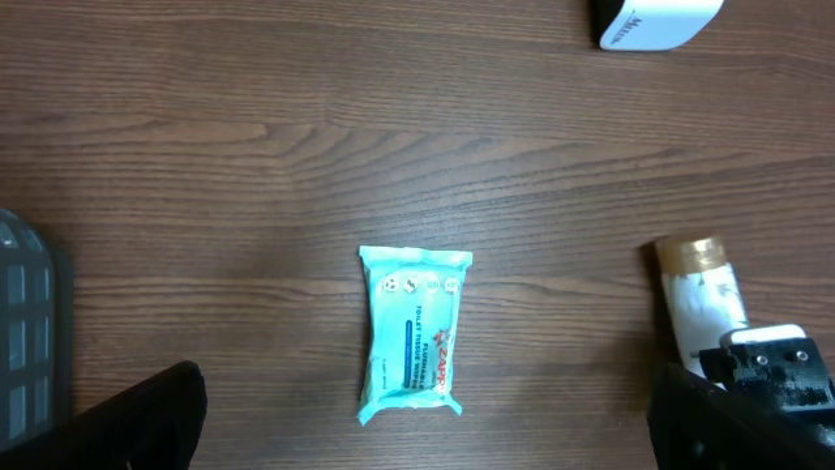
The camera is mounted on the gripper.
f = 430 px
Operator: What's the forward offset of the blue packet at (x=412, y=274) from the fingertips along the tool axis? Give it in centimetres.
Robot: 20 cm
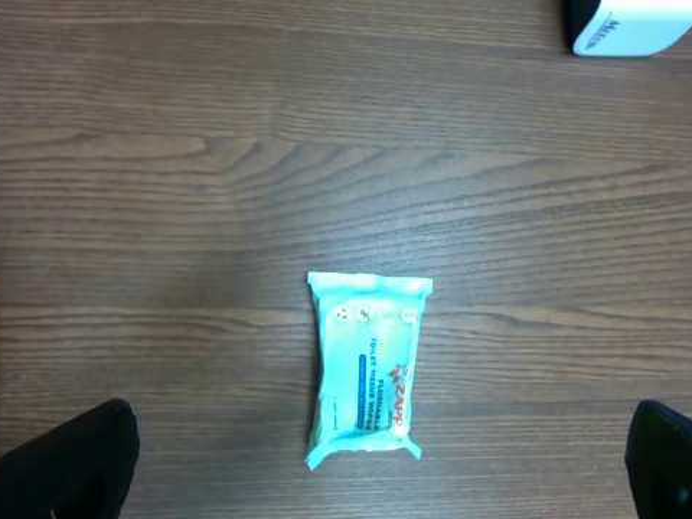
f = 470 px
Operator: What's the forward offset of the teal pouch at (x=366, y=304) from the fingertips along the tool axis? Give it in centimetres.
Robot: 21 cm
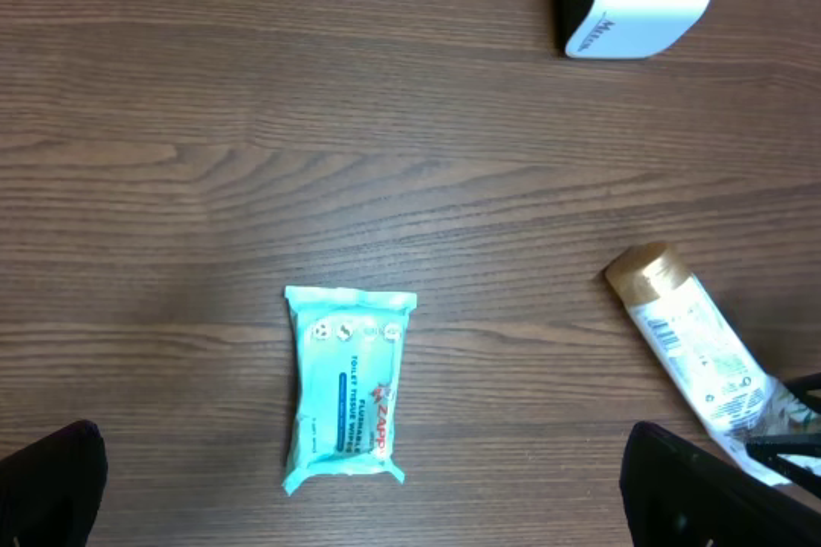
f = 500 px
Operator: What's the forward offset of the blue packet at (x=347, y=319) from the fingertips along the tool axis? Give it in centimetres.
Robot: 20 cm
